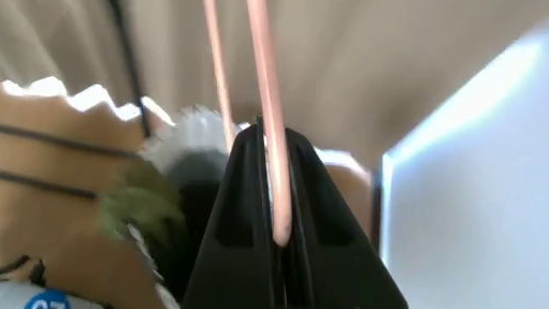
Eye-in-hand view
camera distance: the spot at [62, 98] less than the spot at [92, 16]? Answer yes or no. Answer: no
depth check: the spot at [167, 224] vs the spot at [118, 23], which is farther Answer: spot at [118, 23]
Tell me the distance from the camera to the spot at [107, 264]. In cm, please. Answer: 97.0
